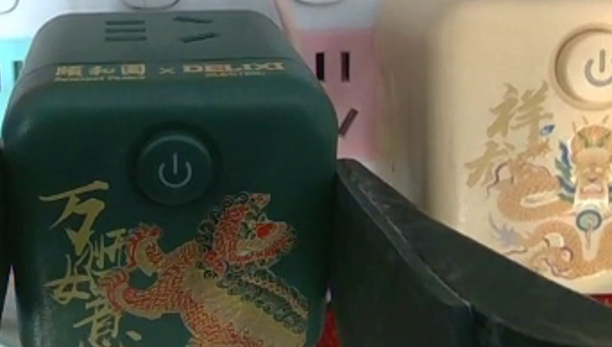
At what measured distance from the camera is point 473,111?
14.4 cm

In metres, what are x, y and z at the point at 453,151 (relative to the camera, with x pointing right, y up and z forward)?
(0.026, 0.004, 0.146)

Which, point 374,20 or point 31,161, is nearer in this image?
point 31,161

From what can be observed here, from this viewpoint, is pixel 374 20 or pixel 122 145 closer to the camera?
pixel 122 145

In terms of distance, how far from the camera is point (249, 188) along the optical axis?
131 mm

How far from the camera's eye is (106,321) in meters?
0.137

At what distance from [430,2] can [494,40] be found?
0.059 ft

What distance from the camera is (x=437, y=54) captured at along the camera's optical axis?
142mm

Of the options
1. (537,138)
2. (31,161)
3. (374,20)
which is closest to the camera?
(31,161)

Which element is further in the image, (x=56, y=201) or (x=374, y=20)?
(x=374, y=20)

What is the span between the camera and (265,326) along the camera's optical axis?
0.142m

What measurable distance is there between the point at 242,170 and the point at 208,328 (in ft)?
0.100

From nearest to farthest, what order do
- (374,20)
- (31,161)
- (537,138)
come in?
(31,161) < (537,138) < (374,20)

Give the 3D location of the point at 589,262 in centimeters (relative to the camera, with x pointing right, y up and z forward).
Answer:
(5.1, -1.5, 15.3)

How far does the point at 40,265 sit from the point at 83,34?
4.6cm

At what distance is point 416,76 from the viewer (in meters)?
0.154

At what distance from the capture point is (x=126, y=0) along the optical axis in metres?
0.188

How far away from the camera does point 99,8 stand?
0.188 m

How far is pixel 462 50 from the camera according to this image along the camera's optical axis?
0.464ft

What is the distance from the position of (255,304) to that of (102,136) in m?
0.041

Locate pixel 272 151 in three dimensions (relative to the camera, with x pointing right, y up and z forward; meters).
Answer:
(-0.006, 0.004, 0.130)

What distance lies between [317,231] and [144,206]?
0.030m
